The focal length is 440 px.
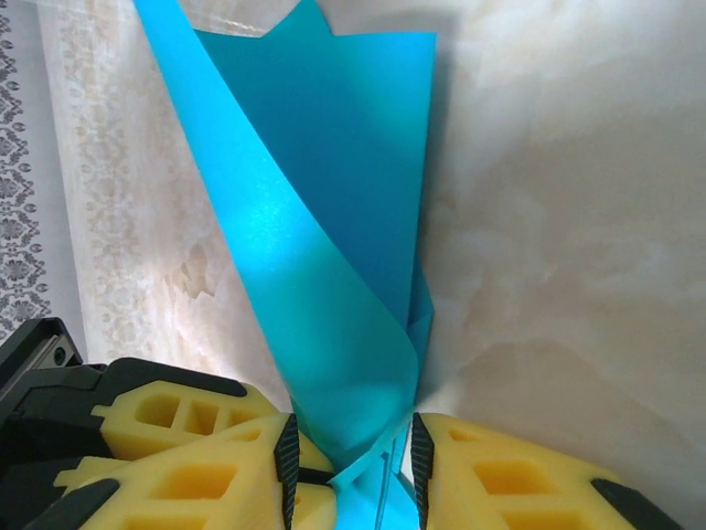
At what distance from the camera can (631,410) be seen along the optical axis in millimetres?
69

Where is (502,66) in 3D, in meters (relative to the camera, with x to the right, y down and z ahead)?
(0.027, -0.037, 0.079)

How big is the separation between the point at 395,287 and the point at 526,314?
2.9 centimetres

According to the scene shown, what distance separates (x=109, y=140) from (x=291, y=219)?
330 millimetres

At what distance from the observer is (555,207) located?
7.5 centimetres

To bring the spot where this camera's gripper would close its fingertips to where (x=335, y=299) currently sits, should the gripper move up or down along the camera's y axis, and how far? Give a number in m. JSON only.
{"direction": "up", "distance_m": 0.029}

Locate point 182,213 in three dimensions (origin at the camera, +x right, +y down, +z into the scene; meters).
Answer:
(-0.090, -0.029, 0.227)

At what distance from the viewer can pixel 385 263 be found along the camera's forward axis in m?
0.098

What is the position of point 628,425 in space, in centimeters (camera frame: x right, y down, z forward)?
(4.5, 2.5, 7.0)

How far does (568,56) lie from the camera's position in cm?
7.0

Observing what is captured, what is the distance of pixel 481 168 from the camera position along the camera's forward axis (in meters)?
0.085

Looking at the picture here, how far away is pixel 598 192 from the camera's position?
69 millimetres

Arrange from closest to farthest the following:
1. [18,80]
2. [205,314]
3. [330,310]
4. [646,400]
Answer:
[646,400]
[330,310]
[205,314]
[18,80]

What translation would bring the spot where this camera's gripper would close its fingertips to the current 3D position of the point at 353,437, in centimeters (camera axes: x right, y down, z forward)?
(-0.1, 0.8, 1.9)

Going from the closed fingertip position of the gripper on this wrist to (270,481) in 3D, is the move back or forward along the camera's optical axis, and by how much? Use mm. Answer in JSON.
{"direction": "back", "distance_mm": 19}

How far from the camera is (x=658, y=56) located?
0.061 m

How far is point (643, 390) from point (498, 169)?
0.147ft

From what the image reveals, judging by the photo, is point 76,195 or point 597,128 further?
point 76,195

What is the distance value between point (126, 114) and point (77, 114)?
0.217 meters

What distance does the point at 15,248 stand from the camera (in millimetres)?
621

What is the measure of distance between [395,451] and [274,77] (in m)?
0.101

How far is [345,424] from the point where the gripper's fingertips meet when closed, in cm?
1.9

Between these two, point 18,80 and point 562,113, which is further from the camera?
point 18,80

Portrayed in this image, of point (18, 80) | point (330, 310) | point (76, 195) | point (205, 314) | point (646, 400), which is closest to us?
point (646, 400)

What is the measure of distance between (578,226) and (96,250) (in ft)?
1.659

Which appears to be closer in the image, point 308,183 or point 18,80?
point 308,183

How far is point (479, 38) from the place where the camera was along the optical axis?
0.270 ft
